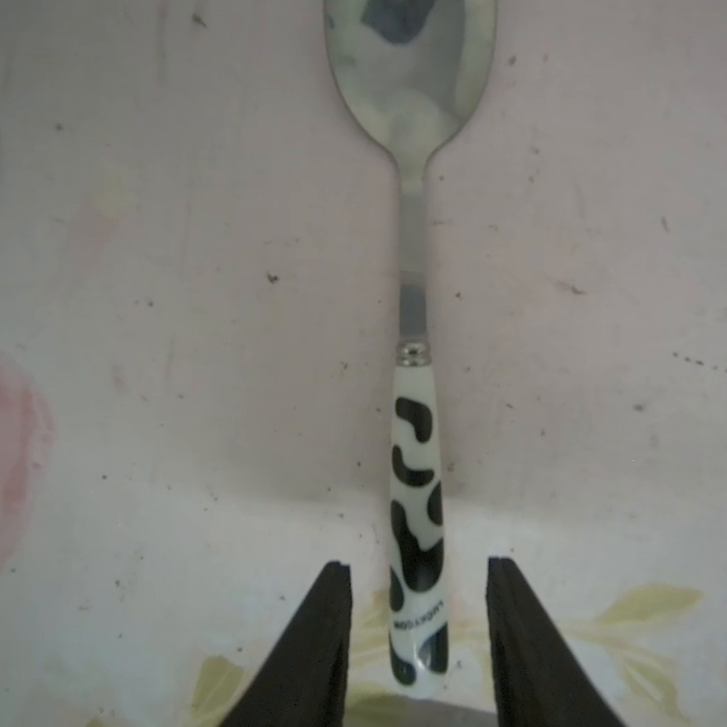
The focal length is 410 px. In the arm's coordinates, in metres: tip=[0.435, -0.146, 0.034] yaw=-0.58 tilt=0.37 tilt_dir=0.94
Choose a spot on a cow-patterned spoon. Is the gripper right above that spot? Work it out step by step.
Cow-patterned spoon: at (408, 42)
Spot straight below the gripper: (420, 561)
Gap right in the image ≈ -0.002 m
Gap up in the image ≈ 0.118 m
Image right, in the arm's axes = (cos(yaw), sin(yaw)) = (cos(-0.58), sin(-0.58)) = (0.836, -0.548)
Image up, in the arm's axes = (-sin(yaw), cos(yaw)) = (0.548, 0.836)
Move = gap right × image right + gap up × image up = -0.002 × (0.836, -0.548) + 0.118 × (0.548, 0.836) = (0.063, 0.100) m
Target = tip + move = (0.435, -0.146) + (0.063, 0.100) = (0.498, -0.046) m
Distance to move = √(0.063² + 0.100²) = 0.118 m
Lined up (within 0.02 m)? 0.118 ≥ 0.02, so no
